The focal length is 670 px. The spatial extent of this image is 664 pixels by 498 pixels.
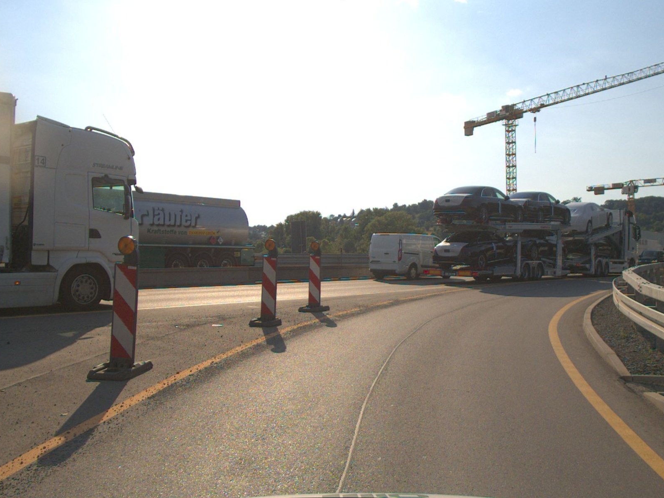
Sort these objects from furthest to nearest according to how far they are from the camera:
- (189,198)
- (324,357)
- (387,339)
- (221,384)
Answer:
(189,198) → (387,339) → (324,357) → (221,384)

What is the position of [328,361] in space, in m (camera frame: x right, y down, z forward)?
(-0.05, 1.38, 8.60)

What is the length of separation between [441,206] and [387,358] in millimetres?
18168

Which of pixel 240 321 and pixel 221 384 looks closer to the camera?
pixel 221 384

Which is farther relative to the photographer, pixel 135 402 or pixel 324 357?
pixel 324 357

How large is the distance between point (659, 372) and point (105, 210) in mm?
12235

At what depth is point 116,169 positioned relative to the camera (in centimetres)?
1460

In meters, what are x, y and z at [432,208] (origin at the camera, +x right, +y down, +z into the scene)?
(4.04, -1.53, 26.81)

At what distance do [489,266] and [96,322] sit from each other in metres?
19.2

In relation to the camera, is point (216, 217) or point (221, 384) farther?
point (216, 217)

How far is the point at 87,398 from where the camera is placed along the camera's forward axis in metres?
6.97

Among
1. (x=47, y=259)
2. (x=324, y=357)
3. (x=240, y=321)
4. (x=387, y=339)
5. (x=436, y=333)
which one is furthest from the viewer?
(x=47, y=259)

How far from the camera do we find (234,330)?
462 inches

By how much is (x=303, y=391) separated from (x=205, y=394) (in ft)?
3.25

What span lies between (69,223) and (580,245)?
29.1 metres

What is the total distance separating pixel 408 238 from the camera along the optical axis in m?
29.4

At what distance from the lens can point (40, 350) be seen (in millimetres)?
8992

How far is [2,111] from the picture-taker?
1265cm

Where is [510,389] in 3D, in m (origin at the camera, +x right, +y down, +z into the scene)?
(1.94, 1.46, 7.29)

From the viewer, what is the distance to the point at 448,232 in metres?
29.0

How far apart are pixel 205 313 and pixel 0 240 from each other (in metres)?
4.11

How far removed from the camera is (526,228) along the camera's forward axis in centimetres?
2919

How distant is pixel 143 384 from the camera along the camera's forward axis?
7.16 metres
